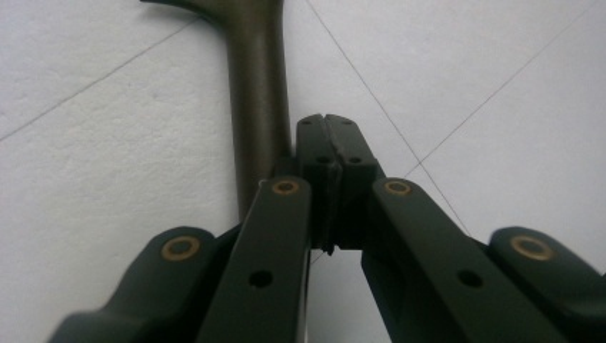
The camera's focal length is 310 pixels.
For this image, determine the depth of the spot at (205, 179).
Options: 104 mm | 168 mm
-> 104 mm
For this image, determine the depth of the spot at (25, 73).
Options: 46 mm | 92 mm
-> 92 mm
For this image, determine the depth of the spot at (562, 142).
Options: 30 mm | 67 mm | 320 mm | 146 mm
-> 146 mm
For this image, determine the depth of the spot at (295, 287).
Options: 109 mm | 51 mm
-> 51 mm
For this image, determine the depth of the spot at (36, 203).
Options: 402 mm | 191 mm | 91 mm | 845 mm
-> 91 mm
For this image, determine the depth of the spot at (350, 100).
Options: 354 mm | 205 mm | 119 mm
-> 119 mm
